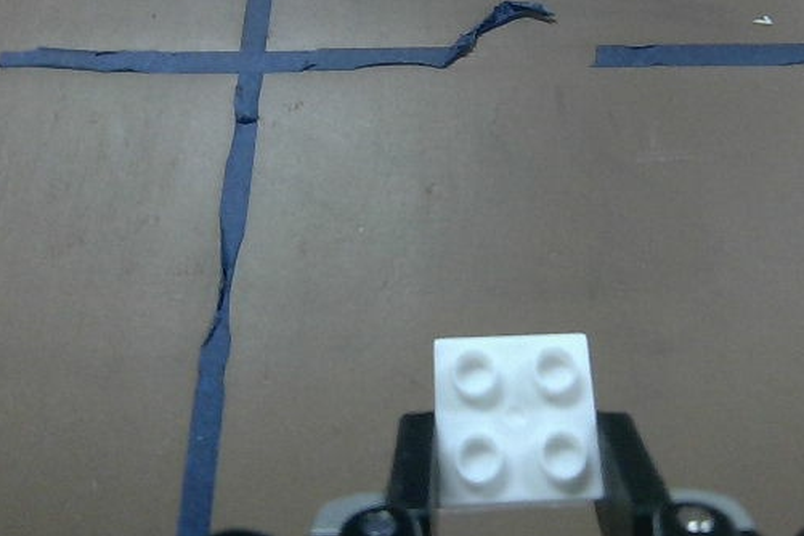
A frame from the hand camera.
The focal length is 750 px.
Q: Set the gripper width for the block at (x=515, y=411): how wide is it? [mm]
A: 31 millimeters.
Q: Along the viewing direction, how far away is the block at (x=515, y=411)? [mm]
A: 145 millimeters.
